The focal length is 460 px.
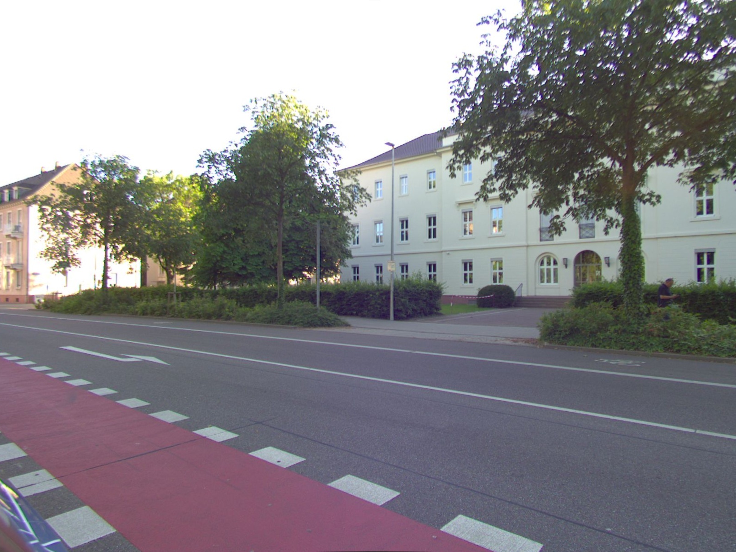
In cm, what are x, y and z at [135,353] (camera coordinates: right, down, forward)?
(-519, 170, 1038)

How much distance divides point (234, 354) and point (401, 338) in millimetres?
5980

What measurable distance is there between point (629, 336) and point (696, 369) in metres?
2.66

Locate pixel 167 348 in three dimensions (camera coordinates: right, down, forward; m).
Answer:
(-4.93, 1.74, 11.41)

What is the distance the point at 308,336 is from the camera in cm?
1540

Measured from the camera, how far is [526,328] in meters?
18.6

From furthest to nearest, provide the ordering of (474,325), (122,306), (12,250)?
1. (12,250)
2. (122,306)
3. (474,325)

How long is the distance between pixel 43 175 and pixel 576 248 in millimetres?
67192

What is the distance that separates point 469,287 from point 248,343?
26871 millimetres

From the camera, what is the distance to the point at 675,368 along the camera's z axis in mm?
8587

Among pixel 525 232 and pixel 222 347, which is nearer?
pixel 222 347

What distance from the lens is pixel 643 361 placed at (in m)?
9.45

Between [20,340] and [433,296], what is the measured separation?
17.3 meters

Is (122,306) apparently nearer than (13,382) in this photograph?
No

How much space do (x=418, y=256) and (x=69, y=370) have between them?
34380 mm

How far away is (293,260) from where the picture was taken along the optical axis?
3338 cm

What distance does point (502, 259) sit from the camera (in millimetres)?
35437

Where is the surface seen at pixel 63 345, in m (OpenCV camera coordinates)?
(-8.00, 1.77, 12.24)

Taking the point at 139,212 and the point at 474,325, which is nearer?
the point at 474,325

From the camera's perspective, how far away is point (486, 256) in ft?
119

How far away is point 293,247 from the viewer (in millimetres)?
33570

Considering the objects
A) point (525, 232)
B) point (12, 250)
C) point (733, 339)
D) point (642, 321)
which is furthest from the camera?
point (12, 250)

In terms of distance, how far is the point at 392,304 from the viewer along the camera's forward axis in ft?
73.8
